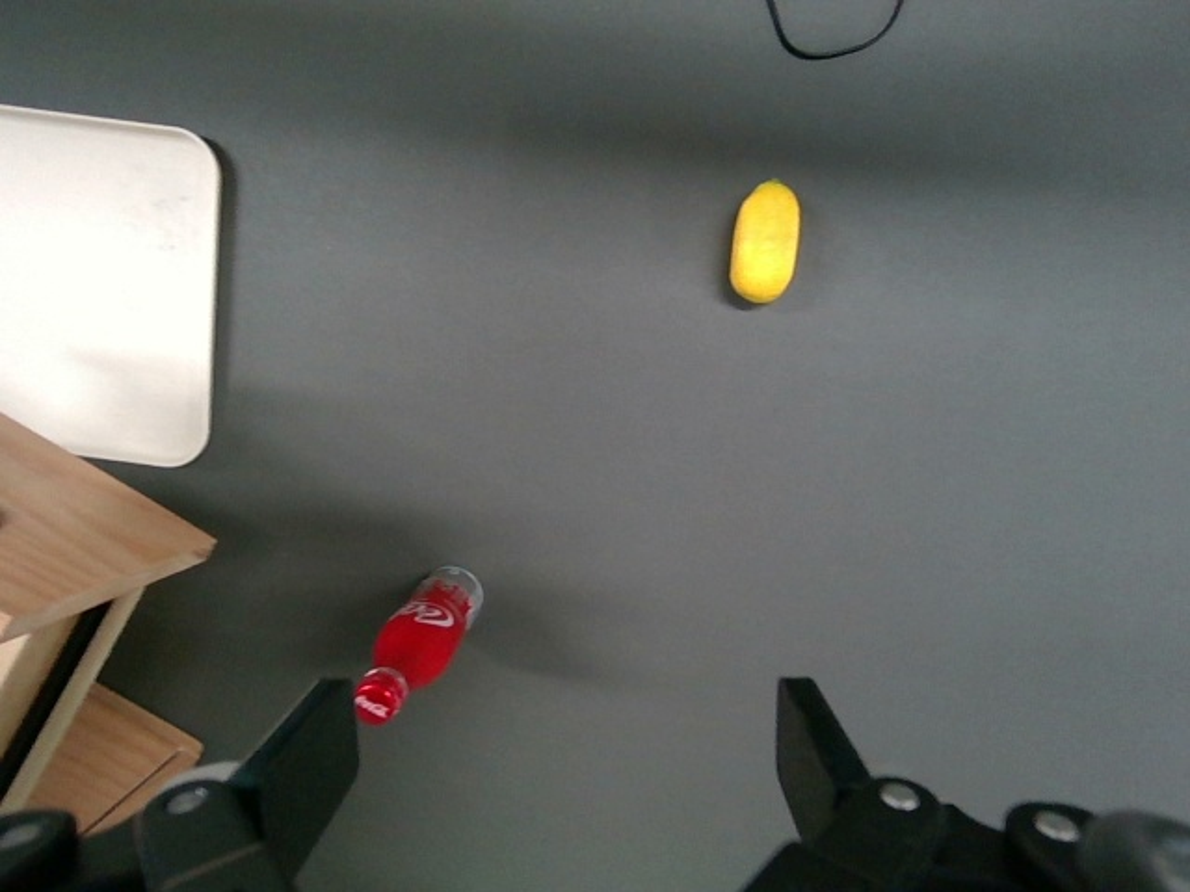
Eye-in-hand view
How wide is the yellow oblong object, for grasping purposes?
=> Somewhere near 5cm.
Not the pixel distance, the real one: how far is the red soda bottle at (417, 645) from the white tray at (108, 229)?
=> About 42cm, straight-line.
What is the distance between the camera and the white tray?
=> Maybe 57cm.
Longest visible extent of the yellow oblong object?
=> Around 9cm, longest side.
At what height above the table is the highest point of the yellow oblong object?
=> It reaches 5cm.
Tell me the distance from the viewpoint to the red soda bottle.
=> Somewhere near 48cm.
